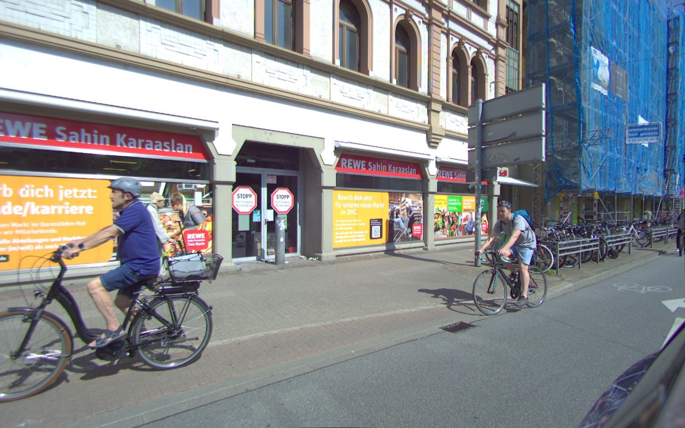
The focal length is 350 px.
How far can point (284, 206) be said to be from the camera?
997 cm

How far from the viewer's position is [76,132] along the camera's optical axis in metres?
6.43

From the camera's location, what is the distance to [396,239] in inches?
465

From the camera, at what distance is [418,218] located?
41.1 feet

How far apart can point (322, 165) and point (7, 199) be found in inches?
251

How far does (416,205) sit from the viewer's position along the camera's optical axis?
12450 mm

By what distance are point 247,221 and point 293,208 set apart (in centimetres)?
223

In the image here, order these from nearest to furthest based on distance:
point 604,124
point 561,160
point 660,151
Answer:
point 604,124 → point 561,160 → point 660,151

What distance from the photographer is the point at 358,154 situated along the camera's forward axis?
10.7 meters

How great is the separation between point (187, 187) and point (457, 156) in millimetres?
9948

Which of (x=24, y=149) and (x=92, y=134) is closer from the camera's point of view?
(x=24, y=149)

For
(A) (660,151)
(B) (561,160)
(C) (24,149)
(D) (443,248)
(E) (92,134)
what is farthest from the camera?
(A) (660,151)

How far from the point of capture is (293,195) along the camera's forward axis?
33.3ft

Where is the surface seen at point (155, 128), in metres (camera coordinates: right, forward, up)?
(-3.68, 7.15, 1.57)

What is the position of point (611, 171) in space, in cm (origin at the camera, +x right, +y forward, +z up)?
(1507, 1953, 206)

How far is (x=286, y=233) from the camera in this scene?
35.1ft

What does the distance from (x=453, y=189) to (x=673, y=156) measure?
82.2 feet

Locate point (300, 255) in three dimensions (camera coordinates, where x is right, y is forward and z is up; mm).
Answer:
(-1094, 10310, -1267)

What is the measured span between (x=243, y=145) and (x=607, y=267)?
10.3m

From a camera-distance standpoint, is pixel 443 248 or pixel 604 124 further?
pixel 604 124

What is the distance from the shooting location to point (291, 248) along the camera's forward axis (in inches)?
410

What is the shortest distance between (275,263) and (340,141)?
12.3 ft

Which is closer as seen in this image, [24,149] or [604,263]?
[24,149]
